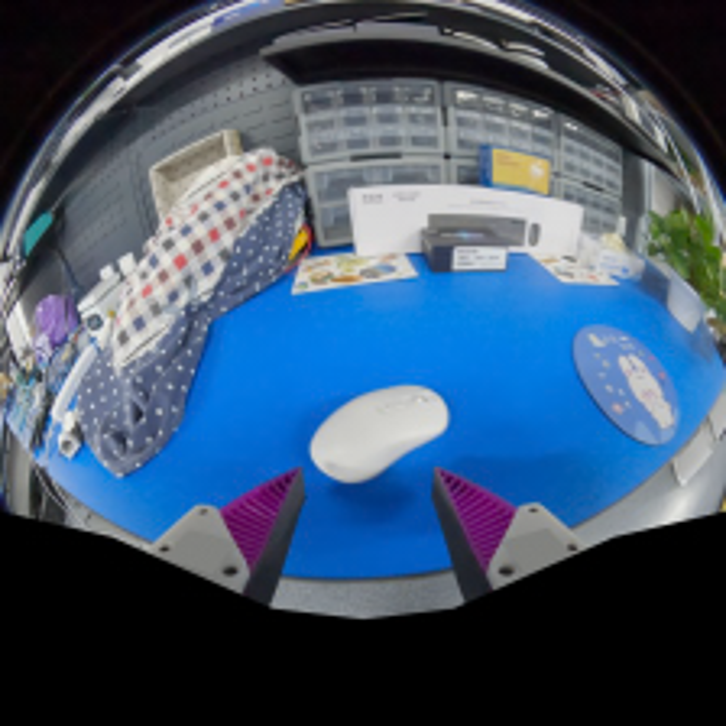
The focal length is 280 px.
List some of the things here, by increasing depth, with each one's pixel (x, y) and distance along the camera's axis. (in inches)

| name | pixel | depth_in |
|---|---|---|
| white computer mouse | [371, 432] | 8.2 |
| navy polka dot cloth | [131, 413] | 10.2 |
| checkered cloth | [192, 247] | 13.8 |
| yellow box | [510, 170] | 15.3 |
| small black box | [448, 241] | 17.1 |
| colorful printed card | [565, 270] | 17.9 |
| white cardboard box | [387, 218] | 18.7 |
| clear plastic drawer cabinet | [328, 186] | 19.0 |
| colorful printed card | [341, 270] | 19.4 |
| beige storage basket | [173, 176] | 19.9 |

